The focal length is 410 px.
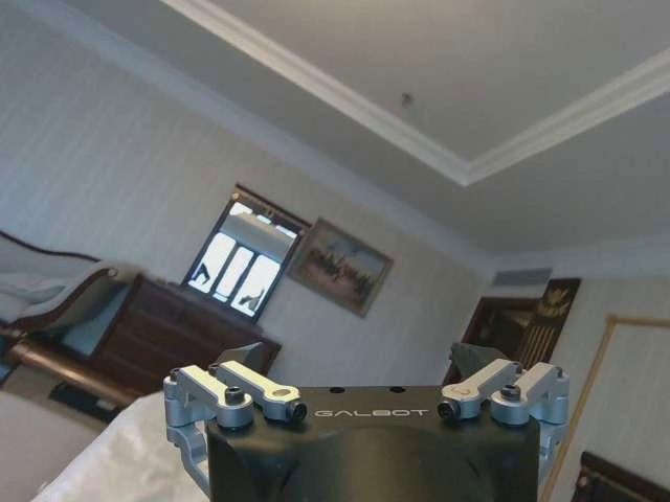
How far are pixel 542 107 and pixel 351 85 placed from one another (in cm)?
122.9

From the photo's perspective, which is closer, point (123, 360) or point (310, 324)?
point (123, 360)

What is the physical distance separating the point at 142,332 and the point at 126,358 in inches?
8.39

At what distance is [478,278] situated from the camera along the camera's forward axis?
4129mm

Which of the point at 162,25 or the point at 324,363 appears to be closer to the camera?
the point at 162,25

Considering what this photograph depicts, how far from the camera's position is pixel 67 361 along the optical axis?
1.64 metres

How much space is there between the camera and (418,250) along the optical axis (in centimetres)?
401.1

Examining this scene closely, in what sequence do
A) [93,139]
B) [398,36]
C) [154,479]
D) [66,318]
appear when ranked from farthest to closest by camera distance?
1. [93,139]
2. [66,318]
3. [398,36]
4. [154,479]

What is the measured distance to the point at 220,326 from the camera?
3.09m

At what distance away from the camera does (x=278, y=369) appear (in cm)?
363.0

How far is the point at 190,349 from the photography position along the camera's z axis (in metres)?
3.03

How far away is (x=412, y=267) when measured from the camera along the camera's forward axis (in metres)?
3.99

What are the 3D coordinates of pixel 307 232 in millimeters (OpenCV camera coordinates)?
(-265, -217, 3760)

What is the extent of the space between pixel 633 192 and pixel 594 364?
3.426 ft

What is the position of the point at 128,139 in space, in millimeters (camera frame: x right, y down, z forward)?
(-1776, -1000, 3499)

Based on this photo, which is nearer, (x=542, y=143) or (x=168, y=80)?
(x=542, y=143)

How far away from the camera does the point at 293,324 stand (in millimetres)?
3693

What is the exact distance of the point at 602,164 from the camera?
2.14 m

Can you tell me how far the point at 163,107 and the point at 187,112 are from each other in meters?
0.20

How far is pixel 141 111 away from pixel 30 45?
980mm

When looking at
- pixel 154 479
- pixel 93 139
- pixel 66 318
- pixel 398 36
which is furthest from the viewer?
pixel 93 139

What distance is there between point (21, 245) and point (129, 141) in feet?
3.84

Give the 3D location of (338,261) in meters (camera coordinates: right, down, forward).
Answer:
(0.021, 0.050, 3.824)
